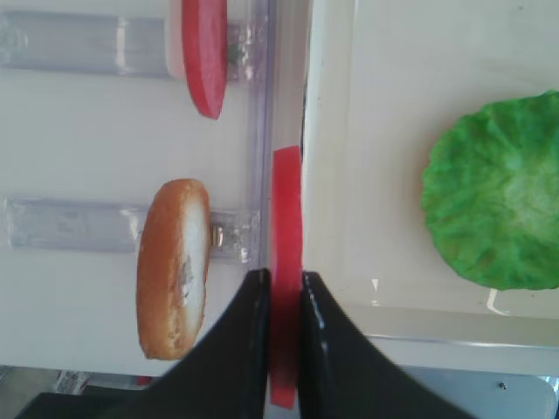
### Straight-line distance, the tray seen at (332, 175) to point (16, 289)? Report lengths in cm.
22.7 cm

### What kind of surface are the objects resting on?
Pale, tray-like surfaces with raised edges

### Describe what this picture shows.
A dark gripper is at a thin red piece, with another red piece, a brown and white bread-like piece and a ruffled green lettuce-like piece lying around it on pale, tray-like surfaces.

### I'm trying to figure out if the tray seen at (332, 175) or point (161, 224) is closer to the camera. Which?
Point (161, 224)

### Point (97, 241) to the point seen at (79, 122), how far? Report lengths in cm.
7.8 cm

